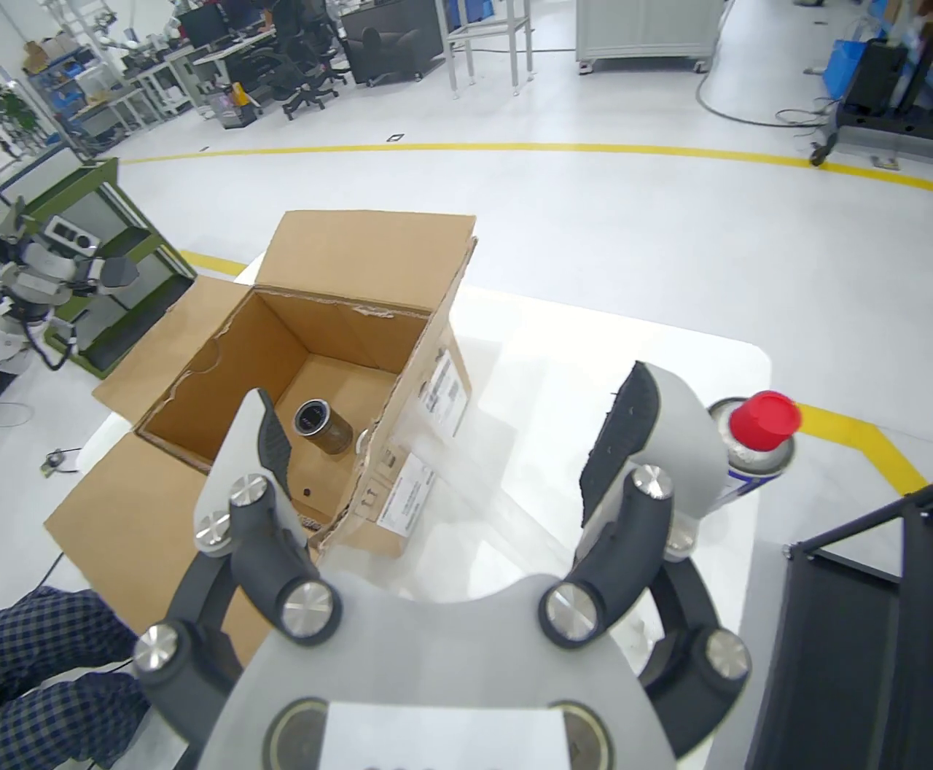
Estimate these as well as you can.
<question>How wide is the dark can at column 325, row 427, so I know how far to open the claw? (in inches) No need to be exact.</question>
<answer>about 2 in</answer>
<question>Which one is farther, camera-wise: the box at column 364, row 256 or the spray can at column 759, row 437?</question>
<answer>the box</answer>
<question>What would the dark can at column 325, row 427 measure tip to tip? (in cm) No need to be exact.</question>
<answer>about 8 cm</answer>
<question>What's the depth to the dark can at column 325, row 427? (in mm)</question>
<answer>about 426 mm</answer>
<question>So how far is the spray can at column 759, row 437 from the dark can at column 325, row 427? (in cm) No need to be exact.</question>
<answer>about 42 cm</answer>
